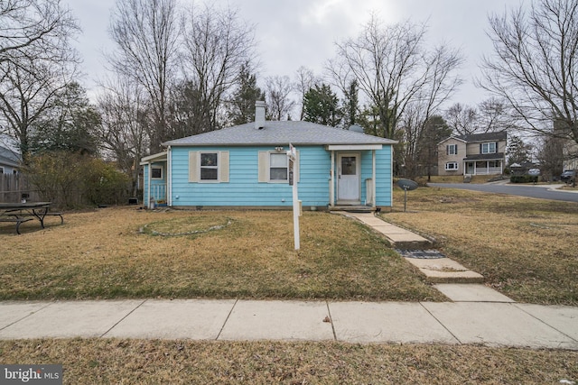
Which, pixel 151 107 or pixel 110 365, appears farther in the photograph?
pixel 151 107

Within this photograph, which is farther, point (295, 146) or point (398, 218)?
point (295, 146)

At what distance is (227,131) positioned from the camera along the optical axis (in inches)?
495

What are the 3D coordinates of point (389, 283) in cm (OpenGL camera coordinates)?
(138, -125, -377)

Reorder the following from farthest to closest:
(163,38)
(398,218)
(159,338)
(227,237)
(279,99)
(279,99)
(163,38)
(398,218)
(227,237)
(159,338)

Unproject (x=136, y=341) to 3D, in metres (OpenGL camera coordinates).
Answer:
(-1.38, -1.35, -2.50)

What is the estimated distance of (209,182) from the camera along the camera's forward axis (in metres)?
11.5

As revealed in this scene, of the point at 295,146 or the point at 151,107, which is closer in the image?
the point at 295,146

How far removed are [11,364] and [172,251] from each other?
3011 millimetres

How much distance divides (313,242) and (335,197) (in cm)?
575

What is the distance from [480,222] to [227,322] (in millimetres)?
8323

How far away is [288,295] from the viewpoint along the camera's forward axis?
3.51 meters

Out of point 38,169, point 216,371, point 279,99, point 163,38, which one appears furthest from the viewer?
point 279,99

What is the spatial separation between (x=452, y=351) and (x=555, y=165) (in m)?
43.1

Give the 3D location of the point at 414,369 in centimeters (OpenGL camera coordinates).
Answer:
(95, -133, -207)

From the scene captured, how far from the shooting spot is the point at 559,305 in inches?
130

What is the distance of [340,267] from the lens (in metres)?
4.34

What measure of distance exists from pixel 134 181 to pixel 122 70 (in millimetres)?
7058

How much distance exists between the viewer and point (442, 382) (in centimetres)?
193

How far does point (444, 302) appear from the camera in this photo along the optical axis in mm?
3348

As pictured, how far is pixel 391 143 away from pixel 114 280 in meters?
10.1

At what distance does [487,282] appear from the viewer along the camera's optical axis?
4016 mm

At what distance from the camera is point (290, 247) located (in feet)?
17.5
